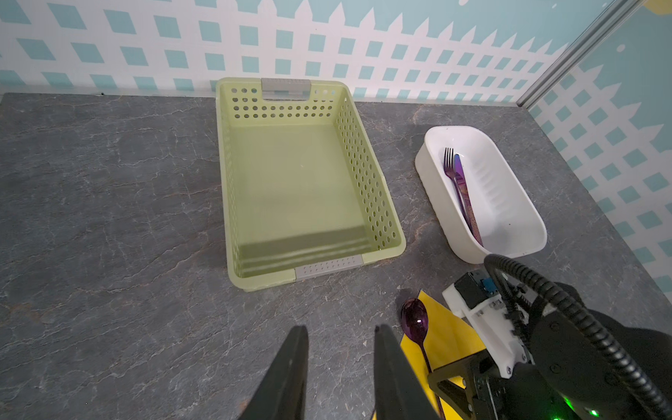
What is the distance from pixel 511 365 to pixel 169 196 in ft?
1.477

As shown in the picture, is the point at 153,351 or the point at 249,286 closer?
the point at 249,286

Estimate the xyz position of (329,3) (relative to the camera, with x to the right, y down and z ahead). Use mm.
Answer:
(-11, -327, 413)

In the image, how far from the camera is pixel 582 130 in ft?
2.093

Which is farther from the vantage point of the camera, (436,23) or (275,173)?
(436,23)

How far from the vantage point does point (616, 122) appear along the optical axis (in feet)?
1.890

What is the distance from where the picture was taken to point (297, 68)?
49.8 cm

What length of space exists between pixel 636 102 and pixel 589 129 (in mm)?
93

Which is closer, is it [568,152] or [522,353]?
[522,353]

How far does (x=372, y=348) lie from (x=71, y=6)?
1.955 ft

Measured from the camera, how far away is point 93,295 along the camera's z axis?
29.8 cm

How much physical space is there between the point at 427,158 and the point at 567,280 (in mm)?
338

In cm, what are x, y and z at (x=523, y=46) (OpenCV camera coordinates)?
(44.9, -36.8, 58.1)

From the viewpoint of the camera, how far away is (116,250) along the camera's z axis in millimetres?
322

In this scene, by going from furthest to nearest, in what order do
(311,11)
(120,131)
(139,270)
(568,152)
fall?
(568,152)
(311,11)
(120,131)
(139,270)

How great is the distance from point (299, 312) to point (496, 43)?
2.224ft

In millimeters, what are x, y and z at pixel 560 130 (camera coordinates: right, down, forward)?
(626, -209, 685)

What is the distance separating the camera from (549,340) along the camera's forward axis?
184 mm

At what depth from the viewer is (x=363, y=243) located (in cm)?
39.9

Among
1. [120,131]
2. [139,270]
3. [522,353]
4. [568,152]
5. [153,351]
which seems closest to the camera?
[522,353]

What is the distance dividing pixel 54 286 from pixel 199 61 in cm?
36.5

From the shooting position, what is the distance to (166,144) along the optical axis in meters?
0.399

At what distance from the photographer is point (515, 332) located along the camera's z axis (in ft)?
0.837
